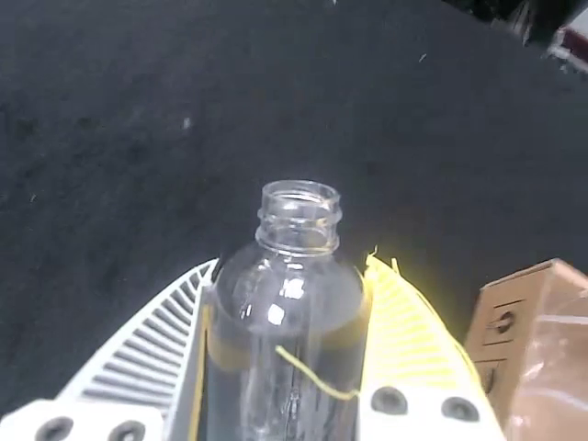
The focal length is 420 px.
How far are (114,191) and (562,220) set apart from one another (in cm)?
26.9

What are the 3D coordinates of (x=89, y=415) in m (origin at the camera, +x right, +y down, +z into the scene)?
(-0.033, 0.035, 0.072)

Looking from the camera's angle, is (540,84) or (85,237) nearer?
(85,237)

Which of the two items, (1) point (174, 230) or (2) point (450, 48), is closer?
(1) point (174, 230)

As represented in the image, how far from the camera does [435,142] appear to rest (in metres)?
0.270

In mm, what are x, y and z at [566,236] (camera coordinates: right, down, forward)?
(177, 13, 262)

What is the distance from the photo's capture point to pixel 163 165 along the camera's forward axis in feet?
0.732

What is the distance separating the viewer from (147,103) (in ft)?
0.799

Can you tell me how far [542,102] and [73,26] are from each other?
12.79 inches

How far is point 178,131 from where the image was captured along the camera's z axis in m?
0.236

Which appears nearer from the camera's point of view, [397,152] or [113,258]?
[113,258]

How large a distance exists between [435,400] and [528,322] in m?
0.132

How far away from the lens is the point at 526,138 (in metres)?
0.289

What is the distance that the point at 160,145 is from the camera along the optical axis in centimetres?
22.9

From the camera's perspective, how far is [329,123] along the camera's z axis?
0.258 meters

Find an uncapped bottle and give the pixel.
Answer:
(292, 313)

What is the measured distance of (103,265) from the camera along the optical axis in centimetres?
19.4

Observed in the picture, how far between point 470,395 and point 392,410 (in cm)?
1.6
